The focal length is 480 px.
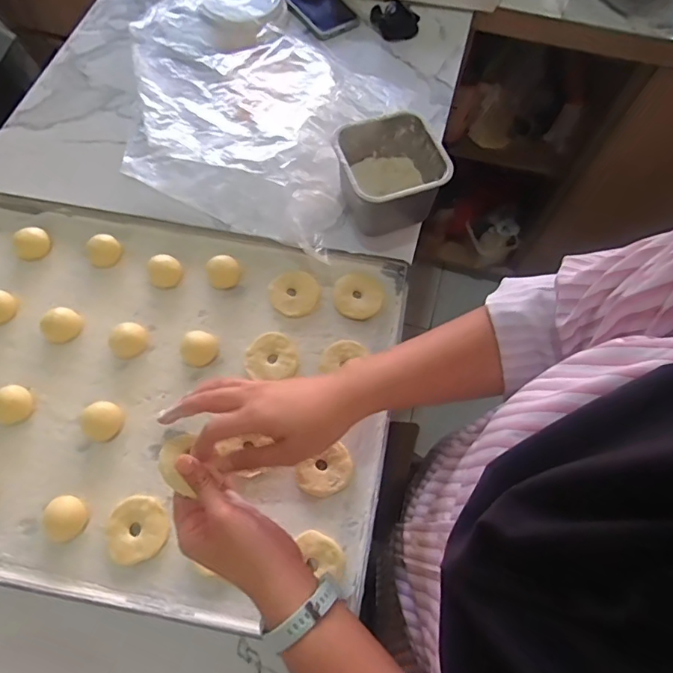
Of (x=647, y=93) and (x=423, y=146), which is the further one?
(x=647, y=93)

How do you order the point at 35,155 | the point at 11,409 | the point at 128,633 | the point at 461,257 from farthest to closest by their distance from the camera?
1. the point at 461,257
2. the point at 35,155
3. the point at 11,409
4. the point at 128,633

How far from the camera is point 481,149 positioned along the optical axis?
1133 mm

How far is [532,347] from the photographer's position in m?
0.380

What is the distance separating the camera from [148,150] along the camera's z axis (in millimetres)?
634

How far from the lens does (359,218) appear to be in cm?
60.5

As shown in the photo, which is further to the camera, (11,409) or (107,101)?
(107,101)

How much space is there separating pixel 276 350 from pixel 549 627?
38.8 cm

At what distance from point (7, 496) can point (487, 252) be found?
47.33 inches

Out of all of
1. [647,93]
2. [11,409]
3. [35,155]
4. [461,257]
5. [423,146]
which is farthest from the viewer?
[461,257]

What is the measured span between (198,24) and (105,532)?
706mm

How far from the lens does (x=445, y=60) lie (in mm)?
732

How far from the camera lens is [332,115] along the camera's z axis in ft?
2.095

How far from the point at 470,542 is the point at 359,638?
0.166m

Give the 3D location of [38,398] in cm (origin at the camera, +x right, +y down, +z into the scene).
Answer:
(-32.2, 6.7, 51.8)

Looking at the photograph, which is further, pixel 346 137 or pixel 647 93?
pixel 647 93

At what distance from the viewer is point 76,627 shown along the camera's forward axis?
42.1 cm

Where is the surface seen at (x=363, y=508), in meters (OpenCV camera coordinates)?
(0.027, 0.171, 0.476)

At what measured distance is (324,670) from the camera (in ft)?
1.043

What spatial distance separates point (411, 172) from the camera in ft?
1.993

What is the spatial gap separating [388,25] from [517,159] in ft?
1.658

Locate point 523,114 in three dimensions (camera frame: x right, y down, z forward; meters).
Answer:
(0.402, -0.480, 1.034)

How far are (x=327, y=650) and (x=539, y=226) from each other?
3.758 feet
